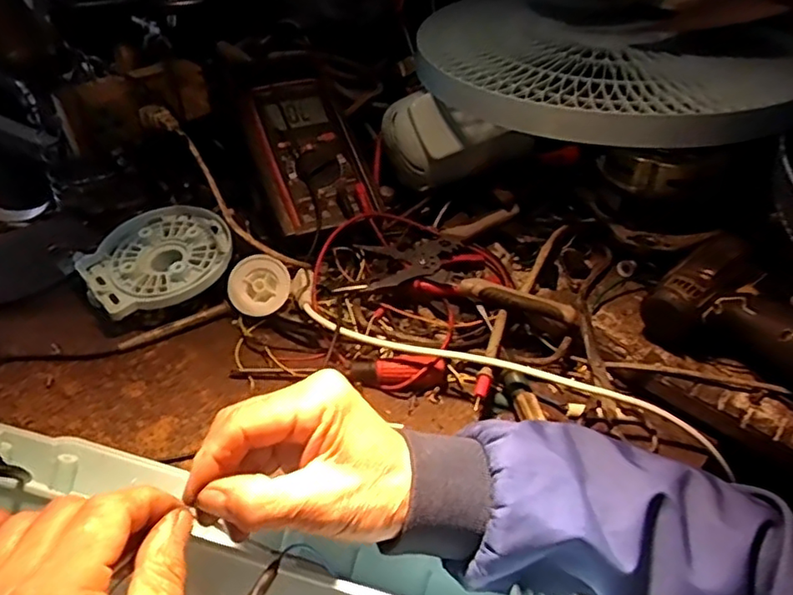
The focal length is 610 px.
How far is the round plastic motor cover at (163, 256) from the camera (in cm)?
53.8
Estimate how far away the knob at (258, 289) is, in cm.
53.4
